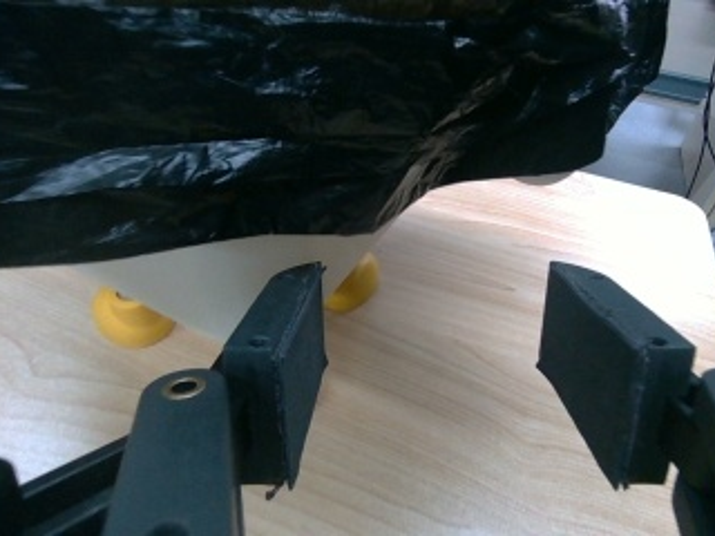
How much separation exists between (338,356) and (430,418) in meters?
0.060

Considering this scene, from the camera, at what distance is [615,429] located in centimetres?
7.5

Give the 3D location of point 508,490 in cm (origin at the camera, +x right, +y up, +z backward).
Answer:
(6.8, -9.9, -21.2)

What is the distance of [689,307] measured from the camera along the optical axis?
29.8cm

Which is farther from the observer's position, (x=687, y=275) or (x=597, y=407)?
(x=687, y=275)

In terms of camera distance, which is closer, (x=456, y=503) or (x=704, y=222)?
(x=456, y=503)

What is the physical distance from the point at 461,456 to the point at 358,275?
0.117m

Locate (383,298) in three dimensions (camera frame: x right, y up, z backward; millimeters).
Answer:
(16, -18, -298)

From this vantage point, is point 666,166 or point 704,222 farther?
point 666,166

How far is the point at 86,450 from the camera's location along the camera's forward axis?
0.224m

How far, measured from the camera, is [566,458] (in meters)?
0.222

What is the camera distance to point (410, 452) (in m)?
0.224

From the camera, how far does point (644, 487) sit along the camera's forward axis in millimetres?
212

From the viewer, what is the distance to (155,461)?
5.5 cm

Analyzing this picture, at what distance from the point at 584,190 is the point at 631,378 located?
1.214ft

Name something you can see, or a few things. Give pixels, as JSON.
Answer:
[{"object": "white bin wall", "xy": [258, 273]}]

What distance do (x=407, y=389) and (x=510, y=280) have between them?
113 millimetres

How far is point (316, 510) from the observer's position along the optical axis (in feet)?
0.673
